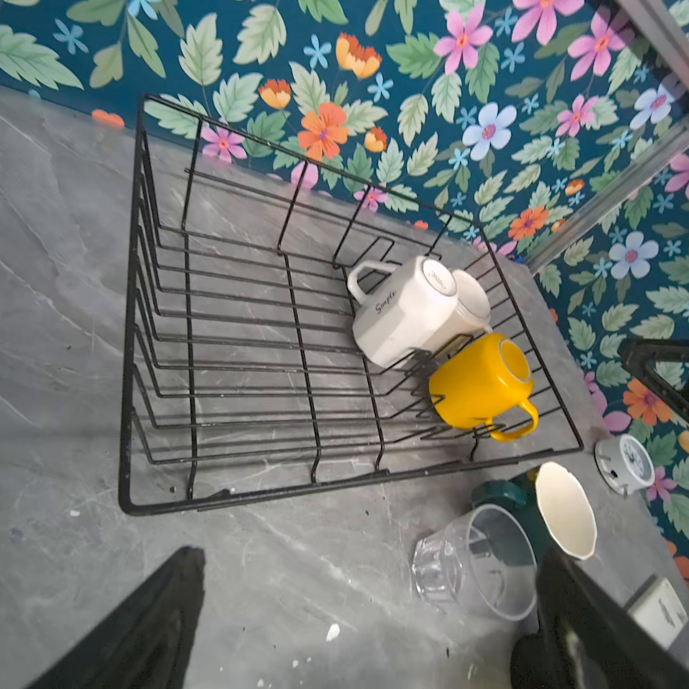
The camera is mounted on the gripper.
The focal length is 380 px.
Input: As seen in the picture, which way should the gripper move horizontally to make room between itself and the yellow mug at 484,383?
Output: left
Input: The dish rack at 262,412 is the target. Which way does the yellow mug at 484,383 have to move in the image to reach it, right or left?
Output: left
